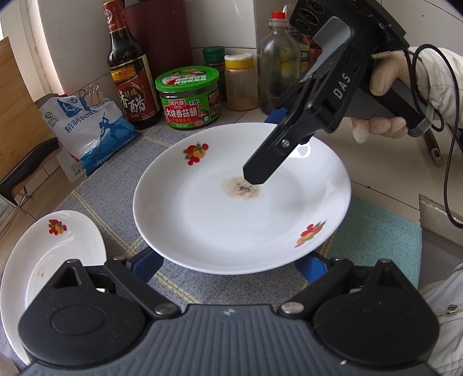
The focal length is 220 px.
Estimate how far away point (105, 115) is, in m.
0.288
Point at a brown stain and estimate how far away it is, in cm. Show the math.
Position in the image: (240, 187)
Edges: (221, 184), (259, 190)
Span in the image = √((259 - 221)² + (190 - 184)²) = 38 px
Physical span ≈ 3.6 cm
Depth = focal length · physical span / span in the image = 220 · 3.6 / 38 = 20.8 cm
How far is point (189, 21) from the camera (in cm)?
32.2
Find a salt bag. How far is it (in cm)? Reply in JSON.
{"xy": [90, 130], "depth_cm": 26.9}
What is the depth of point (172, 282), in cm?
17.1
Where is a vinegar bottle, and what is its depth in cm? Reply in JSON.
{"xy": [130, 66], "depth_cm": 26.8}
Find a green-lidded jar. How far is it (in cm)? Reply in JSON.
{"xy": [188, 98], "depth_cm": 28.7}
